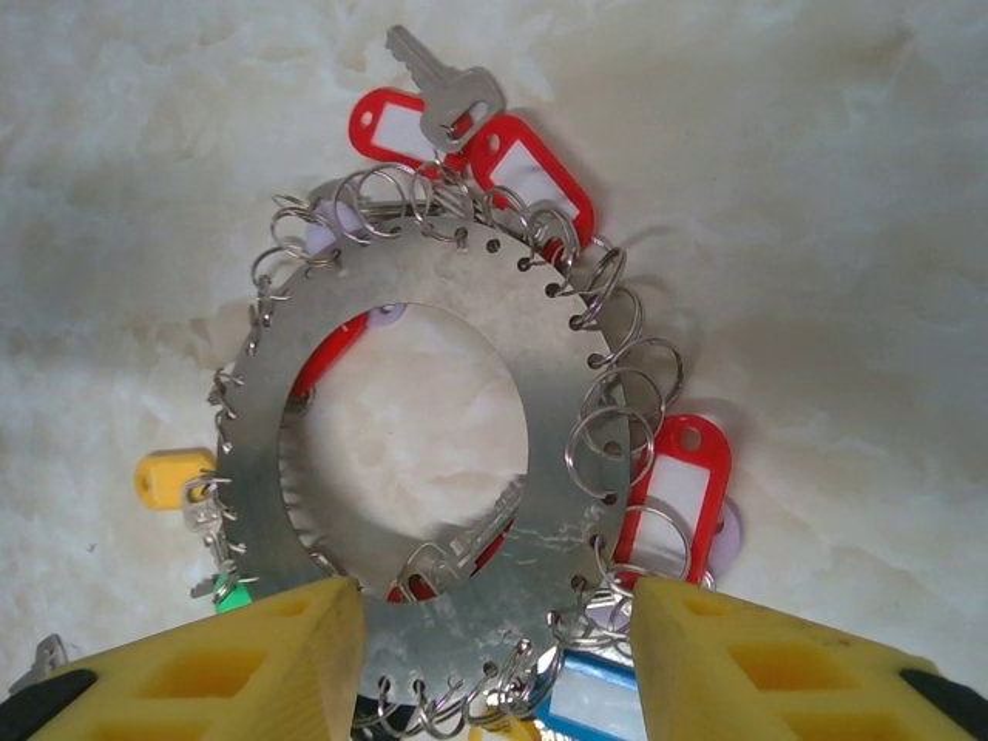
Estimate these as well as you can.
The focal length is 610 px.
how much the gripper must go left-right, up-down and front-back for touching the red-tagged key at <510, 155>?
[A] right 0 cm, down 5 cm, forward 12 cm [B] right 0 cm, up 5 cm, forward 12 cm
B
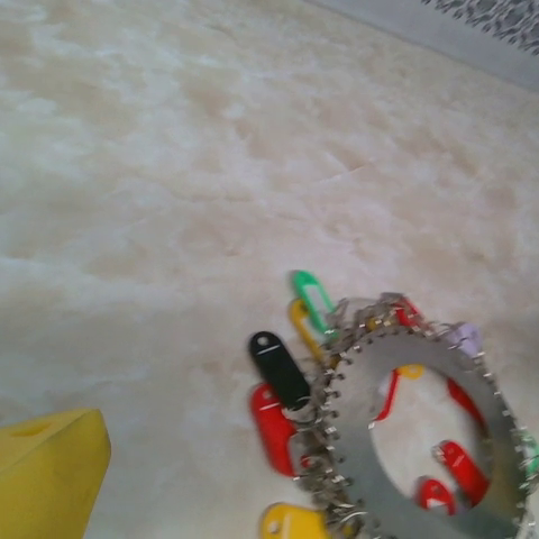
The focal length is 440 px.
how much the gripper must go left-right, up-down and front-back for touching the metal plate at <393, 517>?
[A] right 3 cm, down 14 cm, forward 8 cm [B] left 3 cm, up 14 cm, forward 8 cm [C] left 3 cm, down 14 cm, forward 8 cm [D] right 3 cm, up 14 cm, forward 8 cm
A
